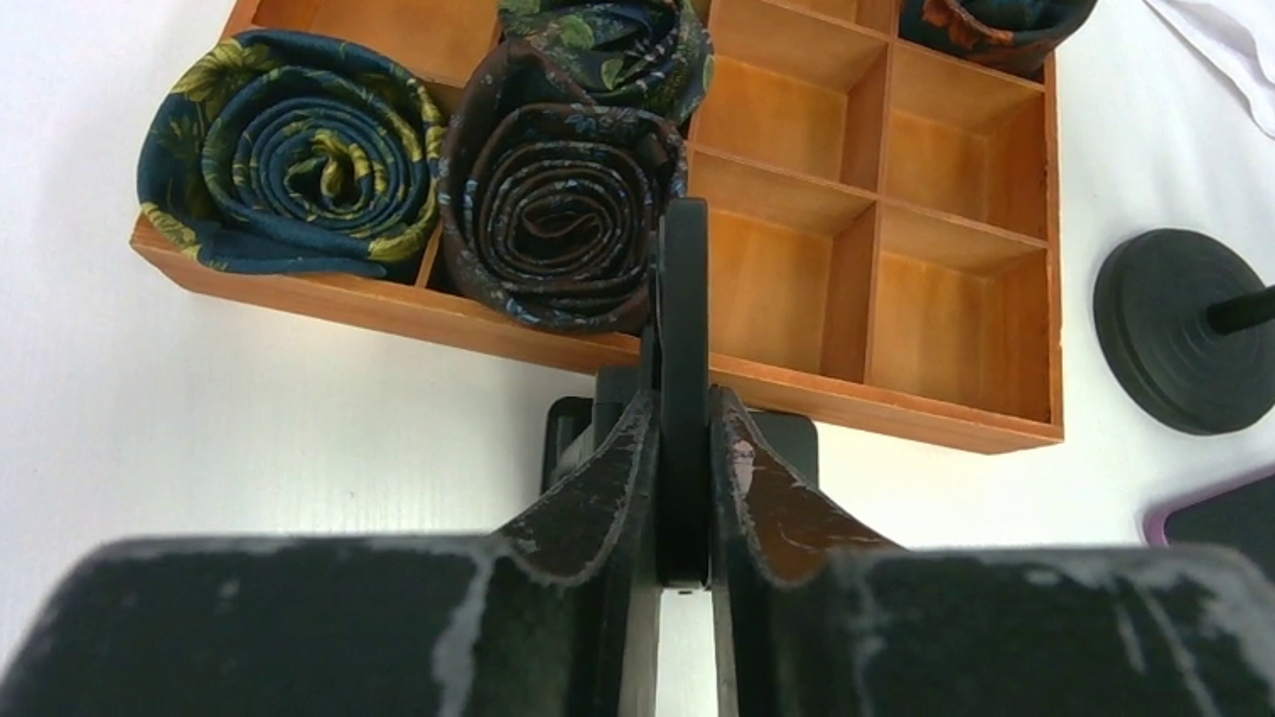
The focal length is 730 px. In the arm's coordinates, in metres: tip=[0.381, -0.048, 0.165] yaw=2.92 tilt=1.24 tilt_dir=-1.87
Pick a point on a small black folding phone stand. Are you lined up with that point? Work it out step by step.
Small black folding phone stand: pixel (1188, 312)
Spot straight below the gripper: (686, 405)
Gap right in the picture ≈ 0.297 m
Gap up in the picture ≈ 0.093 m
Picture right, in the arm's axes = (cos(yaw), sin(yaw)) = (cos(2.92), sin(2.92)) = (-0.976, 0.220)
Picture up, in the arm's axes = (-sin(yaw), cos(yaw)) = (-0.220, -0.976)
Move = gap right * picture right + gap up * picture up = 0.297 * (-0.976, 0.220) + 0.093 * (-0.220, -0.976) = (-0.310, -0.025) m
Goal = tip + move = (0.381, -0.048) + (-0.310, -0.025) = (0.071, -0.073) m
Length of the move = sqrt((-0.310)^2 + (-0.025)^2) = 0.311 m
Lined up (within 0.02 m)? 0.311 >= 0.02, so no
